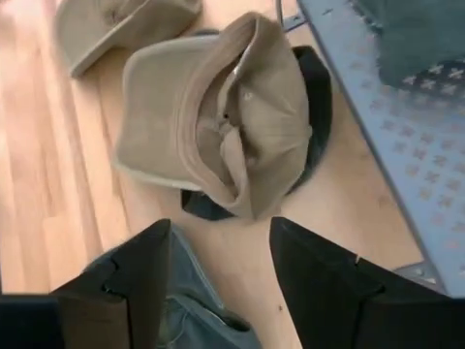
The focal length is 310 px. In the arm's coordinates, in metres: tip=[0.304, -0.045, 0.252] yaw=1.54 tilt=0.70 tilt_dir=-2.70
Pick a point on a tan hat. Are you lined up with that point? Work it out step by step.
Tan hat: pixel (223, 111)
Spot straight below the gripper: (283, 248)
Gap right in the image: about -0.046 m
Gap up in the image: about 0.144 m
Image right, in the arm's axes = (cos(yaw), sin(yaw)) = (cos(1.54), sin(1.54)) = (0.031, 1.000)
Image up, in the arm's axes = (-sin(yaw), cos(yaw)) = (-1.000, 0.031)
Move = gap right * image right + gap up * image up = -0.046 * (0.031, 1.000) + 0.144 * (-1.000, 0.031) = (-0.145, -0.042) m
Target = tip + move = (0.304, -0.045) + (-0.145, -0.042) = (0.159, -0.087) m
Distance to move = sqrt((-0.145)^2 + (-0.042)^2) = 0.151 m
Lined up (within 0.02 m)? 0.151 >= 0.02, so no
